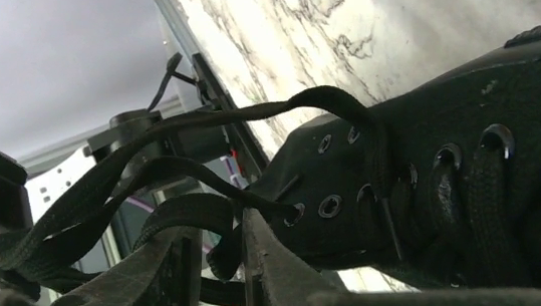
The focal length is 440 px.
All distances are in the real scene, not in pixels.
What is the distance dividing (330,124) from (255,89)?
20.7 centimetres

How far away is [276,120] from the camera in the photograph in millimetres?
353

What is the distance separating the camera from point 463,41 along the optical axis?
145mm

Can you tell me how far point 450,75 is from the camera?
0.11 m

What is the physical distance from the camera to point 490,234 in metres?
0.09

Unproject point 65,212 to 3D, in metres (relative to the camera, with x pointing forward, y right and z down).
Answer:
(0.108, -0.053, 0.015)

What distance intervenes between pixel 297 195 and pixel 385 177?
0.04m

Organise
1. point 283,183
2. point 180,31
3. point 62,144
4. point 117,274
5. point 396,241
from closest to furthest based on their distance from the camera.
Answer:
point 117,274, point 396,241, point 283,183, point 180,31, point 62,144

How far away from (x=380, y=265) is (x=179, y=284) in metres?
0.06

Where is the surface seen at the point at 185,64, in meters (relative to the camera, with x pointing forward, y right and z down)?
(0.585, -0.117, -0.120)

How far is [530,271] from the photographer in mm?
86

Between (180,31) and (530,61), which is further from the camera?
(180,31)

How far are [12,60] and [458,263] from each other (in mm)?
702

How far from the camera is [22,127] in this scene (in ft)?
2.41

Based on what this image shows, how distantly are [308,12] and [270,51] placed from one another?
0.244 ft

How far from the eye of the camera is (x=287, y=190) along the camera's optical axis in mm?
165

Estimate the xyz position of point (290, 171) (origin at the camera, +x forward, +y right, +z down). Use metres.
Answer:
(0.175, 0.008, 0.007)

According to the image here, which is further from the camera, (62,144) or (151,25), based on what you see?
(62,144)

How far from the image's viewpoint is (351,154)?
14.8 cm

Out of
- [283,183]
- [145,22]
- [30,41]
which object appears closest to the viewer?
[283,183]

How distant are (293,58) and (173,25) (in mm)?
379

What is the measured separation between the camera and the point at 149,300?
0.271 ft

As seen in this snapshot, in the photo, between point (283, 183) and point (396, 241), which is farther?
point (283, 183)
